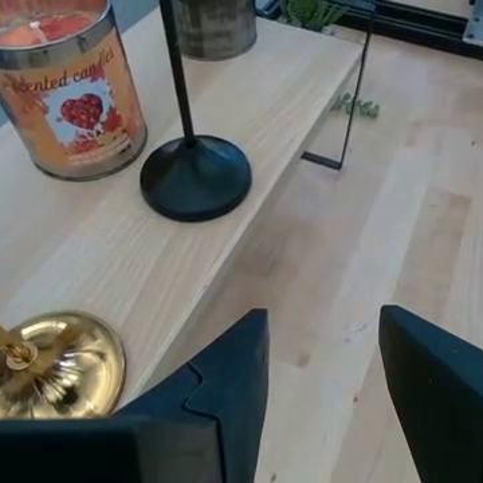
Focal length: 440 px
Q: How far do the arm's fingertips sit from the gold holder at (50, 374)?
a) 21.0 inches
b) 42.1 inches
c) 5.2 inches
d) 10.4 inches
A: c
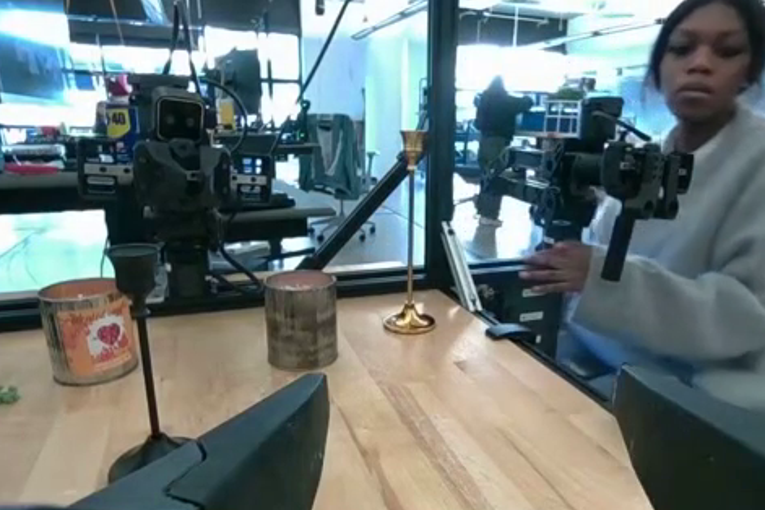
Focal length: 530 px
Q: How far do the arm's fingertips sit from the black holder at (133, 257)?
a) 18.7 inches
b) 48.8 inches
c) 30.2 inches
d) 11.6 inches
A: d
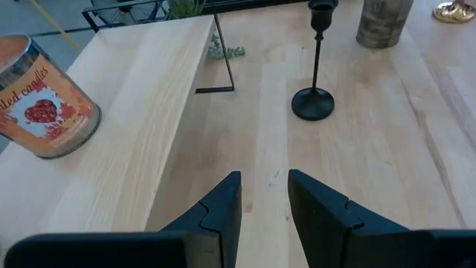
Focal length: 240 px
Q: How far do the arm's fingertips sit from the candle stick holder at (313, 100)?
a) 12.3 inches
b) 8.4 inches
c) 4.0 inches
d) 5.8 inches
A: a
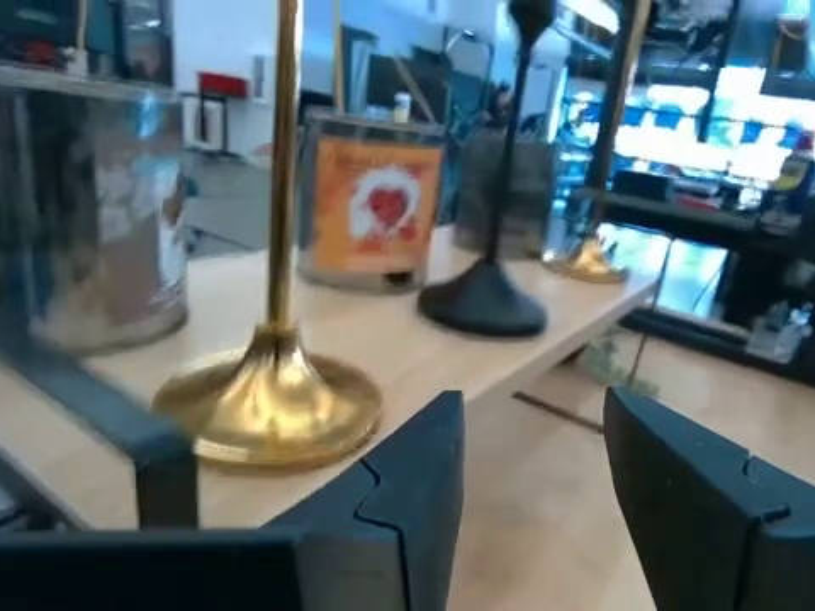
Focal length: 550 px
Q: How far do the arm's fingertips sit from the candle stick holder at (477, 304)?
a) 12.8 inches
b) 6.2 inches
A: b
